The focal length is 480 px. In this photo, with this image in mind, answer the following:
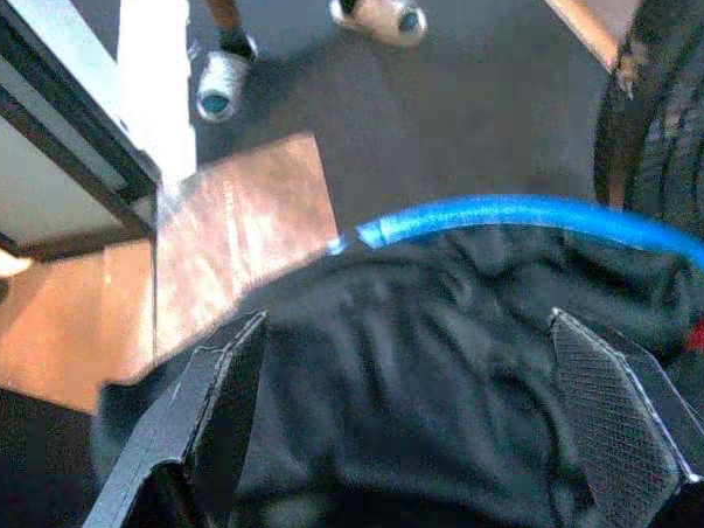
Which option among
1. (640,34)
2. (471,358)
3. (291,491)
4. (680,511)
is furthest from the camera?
(640,34)

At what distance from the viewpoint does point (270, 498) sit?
0.151 metres

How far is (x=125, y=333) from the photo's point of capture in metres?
0.894

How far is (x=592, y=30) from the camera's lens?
3.240 feet

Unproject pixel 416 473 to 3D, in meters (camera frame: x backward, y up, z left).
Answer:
(-0.149, -0.066, -0.020)

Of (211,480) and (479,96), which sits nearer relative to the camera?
(211,480)

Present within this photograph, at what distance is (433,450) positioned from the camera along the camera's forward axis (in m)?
0.156

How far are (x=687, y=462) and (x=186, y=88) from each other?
1328mm

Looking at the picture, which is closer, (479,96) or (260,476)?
(260,476)

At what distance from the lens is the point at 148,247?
982mm

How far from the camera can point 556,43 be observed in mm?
1029

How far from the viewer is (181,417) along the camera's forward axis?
0.074 meters

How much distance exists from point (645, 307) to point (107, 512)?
0.718ft

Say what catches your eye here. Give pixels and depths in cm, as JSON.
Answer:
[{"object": "black cloth", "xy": [416, 373], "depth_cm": 17.7}]

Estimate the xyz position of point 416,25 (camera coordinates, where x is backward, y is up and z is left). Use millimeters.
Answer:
(-1122, 554, -149)

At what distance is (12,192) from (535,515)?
3.255 feet

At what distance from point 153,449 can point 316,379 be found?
0.353 ft

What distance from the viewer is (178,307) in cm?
89.6
